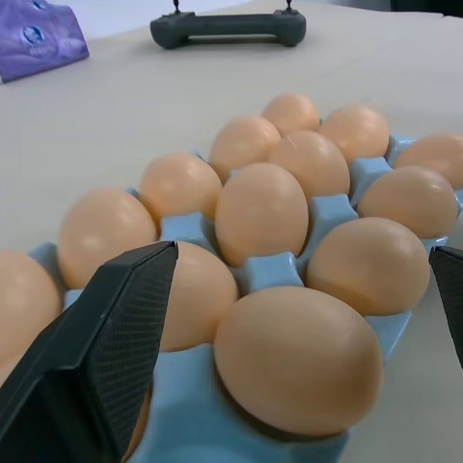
In the real world, how wide is the egg at 299,357? I need it in centimeters. 4.9
What's the depth of the egg at 299,357 in this frame? I need it in centimeters. 9.8
